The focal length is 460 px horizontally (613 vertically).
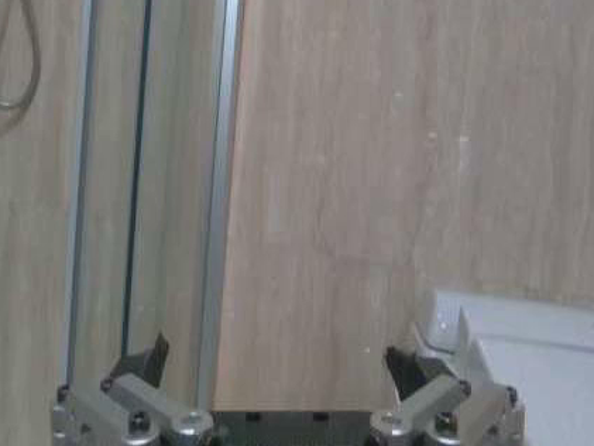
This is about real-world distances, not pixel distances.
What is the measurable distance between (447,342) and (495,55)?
418mm

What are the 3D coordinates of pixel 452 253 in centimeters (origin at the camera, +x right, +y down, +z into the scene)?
(27.7, 4.1, 86.0)

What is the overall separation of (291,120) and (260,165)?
88 millimetres

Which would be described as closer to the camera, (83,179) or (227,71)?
(83,179)

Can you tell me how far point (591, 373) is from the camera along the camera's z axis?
0.546 m

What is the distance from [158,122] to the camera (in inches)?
21.37

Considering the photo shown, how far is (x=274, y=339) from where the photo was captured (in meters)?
0.852

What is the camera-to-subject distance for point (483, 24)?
865 millimetres

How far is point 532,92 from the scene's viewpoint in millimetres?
861

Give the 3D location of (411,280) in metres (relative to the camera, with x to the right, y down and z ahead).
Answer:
(0.204, 0.078, 0.859)

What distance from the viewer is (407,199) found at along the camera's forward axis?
2.828 ft

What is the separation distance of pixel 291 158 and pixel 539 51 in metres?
0.471

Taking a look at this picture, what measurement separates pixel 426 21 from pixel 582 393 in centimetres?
55.3

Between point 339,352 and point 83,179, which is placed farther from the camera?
point 339,352

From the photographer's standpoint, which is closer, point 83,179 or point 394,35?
point 83,179

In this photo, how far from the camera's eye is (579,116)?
857mm

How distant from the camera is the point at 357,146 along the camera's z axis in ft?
2.854

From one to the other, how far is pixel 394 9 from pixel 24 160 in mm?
782

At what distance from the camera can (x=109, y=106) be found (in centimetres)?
42.7

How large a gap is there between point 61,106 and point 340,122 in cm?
57.5

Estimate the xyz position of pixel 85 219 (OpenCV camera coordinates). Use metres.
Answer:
(-0.197, -0.002, 0.408)
